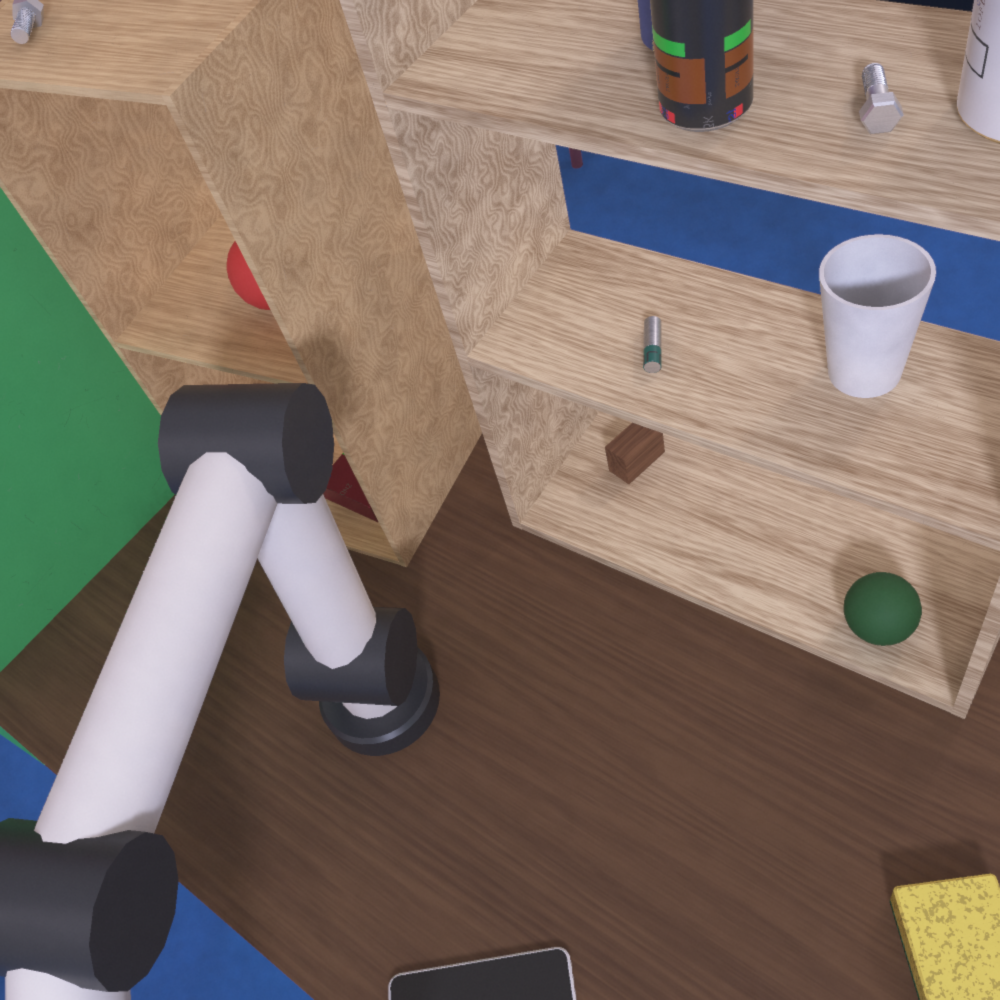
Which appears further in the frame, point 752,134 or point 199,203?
point 199,203

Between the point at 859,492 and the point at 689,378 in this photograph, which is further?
the point at 689,378

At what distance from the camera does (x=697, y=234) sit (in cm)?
233.1

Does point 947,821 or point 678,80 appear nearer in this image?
point 678,80

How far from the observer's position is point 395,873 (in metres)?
0.883

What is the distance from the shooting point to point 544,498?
107.4cm

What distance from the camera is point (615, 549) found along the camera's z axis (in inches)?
40.14

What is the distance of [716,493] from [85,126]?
0.666 m

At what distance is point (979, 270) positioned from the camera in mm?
2099

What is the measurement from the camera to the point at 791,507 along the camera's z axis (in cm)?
100.8

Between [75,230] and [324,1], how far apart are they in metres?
0.297

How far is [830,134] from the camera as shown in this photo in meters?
0.557

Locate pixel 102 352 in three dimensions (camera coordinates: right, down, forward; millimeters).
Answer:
(-404, -150, 1044)

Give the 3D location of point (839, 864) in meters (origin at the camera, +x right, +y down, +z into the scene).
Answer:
(0.270, 0.290, 0.817)

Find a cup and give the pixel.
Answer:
(866, 331)

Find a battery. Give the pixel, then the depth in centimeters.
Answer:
[652,344], 81.3 centimeters

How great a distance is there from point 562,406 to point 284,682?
1.288ft

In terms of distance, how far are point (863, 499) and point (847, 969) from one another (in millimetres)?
358

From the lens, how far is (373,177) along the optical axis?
0.855 metres
